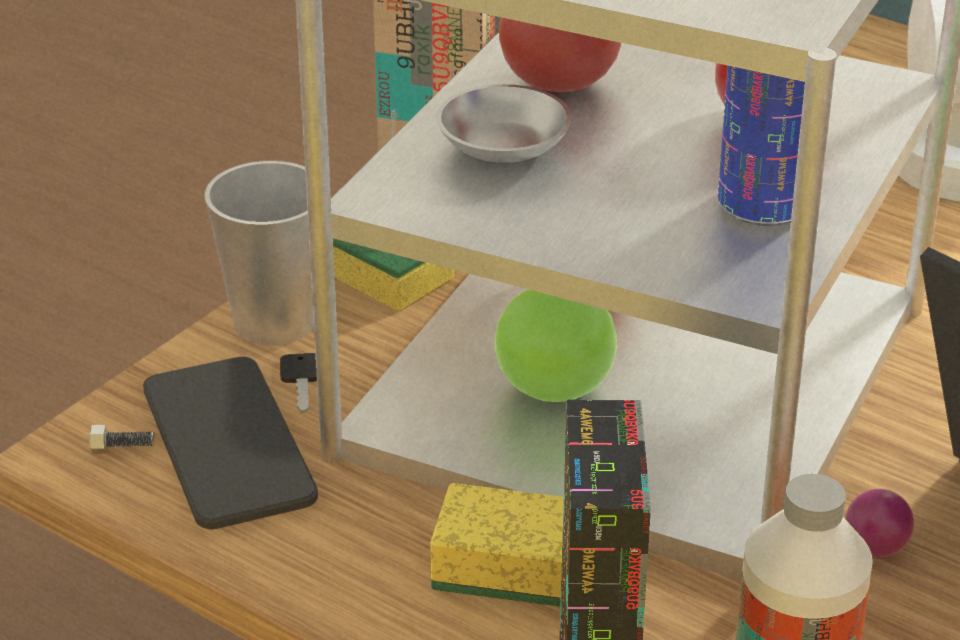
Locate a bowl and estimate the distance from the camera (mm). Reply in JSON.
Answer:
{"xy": [503, 122], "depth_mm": 1262}

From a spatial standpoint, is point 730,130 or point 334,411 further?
point 334,411

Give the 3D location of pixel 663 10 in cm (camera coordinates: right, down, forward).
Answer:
(9.1, -15.4, 103.2)

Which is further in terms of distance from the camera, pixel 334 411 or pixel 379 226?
pixel 334 411

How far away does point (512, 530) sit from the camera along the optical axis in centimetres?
117.6

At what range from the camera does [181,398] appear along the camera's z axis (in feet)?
4.347

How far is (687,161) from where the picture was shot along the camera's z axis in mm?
1232

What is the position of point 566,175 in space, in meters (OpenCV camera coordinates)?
(0.051, -0.085, 1.218)

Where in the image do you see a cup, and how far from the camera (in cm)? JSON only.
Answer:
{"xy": [264, 249], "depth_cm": 133.1}

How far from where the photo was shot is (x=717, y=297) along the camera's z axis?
111.4cm

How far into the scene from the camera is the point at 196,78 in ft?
9.755

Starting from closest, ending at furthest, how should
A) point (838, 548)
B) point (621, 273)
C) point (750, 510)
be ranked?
point (838, 548) < point (621, 273) < point (750, 510)

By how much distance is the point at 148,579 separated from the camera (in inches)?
48.43

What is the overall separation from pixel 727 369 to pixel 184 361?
357 millimetres

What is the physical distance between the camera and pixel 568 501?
1.024 metres

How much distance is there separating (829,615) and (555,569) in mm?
174

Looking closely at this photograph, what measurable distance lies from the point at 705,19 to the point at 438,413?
370 mm

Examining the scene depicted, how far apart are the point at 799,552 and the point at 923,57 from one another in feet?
1.899

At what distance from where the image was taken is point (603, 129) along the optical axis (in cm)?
126.3
